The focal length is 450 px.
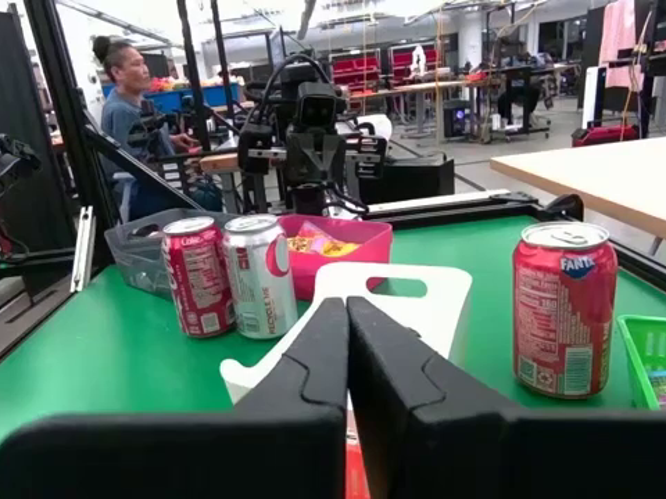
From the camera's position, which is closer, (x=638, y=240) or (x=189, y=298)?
(x=189, y=298)

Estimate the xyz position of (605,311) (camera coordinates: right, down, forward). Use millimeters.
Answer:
(185, 42, 322)

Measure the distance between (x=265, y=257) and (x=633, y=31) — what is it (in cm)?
462.0

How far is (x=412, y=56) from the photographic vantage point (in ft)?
15.648

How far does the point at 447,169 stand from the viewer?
106.14 inches

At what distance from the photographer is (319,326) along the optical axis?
0.286 ft

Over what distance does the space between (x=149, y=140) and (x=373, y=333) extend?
88.78 inches

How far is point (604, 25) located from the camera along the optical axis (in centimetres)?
417.2

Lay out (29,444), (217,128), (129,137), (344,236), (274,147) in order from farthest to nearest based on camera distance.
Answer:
(217,128), (129,137), (344,236), (274,147), (29,444)

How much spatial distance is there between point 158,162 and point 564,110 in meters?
5.042

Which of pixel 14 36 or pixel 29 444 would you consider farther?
pixel 14 36

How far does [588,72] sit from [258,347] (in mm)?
4859

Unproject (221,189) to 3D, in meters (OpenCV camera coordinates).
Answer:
(-0.527, -0.283, 2.082)

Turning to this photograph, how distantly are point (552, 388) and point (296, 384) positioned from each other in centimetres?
33.4

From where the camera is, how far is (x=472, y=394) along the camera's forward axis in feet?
0.210

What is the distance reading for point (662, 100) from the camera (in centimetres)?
410.9

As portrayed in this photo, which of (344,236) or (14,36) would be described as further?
(14,36)

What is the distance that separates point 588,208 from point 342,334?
2.693 feet

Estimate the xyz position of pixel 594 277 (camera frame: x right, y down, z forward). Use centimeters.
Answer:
(17.1, 1.9, 31.1)

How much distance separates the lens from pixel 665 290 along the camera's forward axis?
0.495 meters

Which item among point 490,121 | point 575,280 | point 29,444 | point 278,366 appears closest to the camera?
point 29,444

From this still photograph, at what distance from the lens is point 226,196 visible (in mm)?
2063

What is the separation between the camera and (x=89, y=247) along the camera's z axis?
0.694 m
